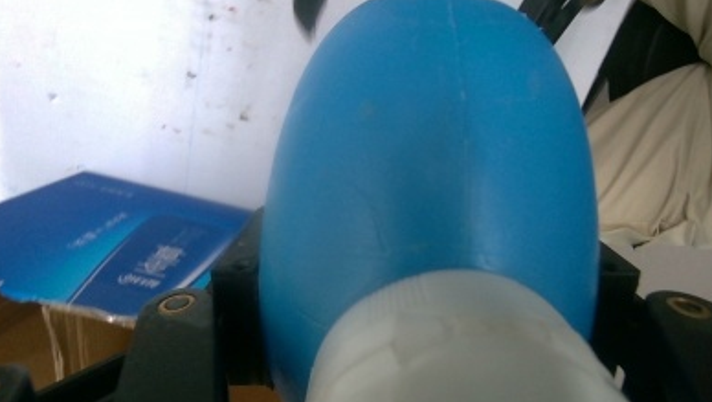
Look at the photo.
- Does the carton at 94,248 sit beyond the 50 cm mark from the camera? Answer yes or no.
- no
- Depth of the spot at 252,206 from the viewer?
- 35.6 cm
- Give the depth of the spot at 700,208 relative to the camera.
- 41.7 cm
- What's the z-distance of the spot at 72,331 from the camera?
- 22.2 cm
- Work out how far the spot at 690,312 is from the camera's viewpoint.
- 6.7 cm
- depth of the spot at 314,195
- 7.1 cm
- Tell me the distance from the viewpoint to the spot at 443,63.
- 7.2 cm
